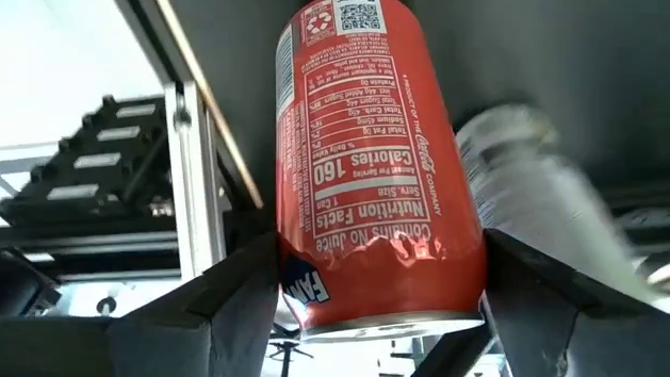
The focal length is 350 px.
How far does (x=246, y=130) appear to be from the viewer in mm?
213

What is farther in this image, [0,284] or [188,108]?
[0,284]

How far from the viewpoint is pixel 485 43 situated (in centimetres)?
16.7

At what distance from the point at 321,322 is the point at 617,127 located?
216 millimetres

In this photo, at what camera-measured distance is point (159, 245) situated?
10.39 inches

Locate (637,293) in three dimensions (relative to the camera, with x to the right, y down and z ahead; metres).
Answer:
(0.107, 0.037, 0.120)

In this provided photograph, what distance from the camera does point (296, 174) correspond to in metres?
0.099

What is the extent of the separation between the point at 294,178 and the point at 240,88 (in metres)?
0.114

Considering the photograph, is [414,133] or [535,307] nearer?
[535,307]

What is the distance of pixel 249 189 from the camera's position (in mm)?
249

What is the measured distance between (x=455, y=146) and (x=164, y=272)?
27.8 centimetres

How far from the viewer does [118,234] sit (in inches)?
10.31

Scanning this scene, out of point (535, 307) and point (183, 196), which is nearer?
point (535, 307)

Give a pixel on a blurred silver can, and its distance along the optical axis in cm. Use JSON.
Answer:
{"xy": [546, 198], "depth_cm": 14.7}

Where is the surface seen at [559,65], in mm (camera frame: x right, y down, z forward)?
(115, -63, 174)

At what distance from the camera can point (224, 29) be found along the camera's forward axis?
0.168m

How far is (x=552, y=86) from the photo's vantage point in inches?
7.20

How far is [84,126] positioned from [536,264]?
42.8cm

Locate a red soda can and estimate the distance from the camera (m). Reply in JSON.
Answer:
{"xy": [364, 156], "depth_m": 0.091}
